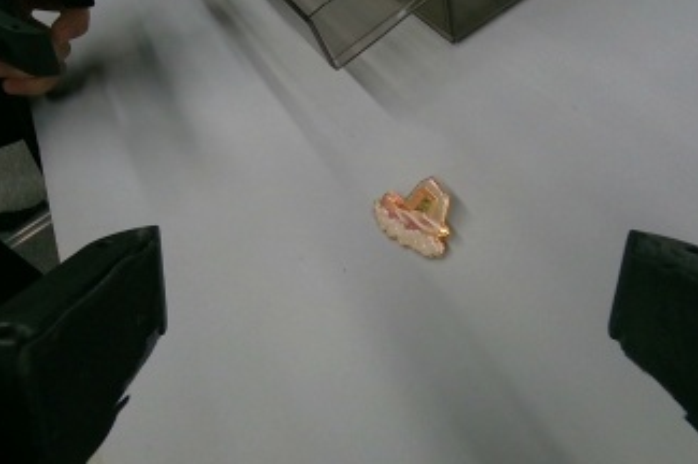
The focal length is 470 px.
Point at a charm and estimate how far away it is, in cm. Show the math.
Pixel: (411, 218)
Edges: (379, 221), (445, 217)
Apparent size = √((445 - 379)² + (221 - 217)²) = 66 px
Actual size ≈ 2.9 cm
Depth = focal length × actual size / apparent size = 470 × 2.9 / 66 = 20.7 cm
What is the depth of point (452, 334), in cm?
17.6
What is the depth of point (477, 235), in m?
0.19
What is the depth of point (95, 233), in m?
0.27
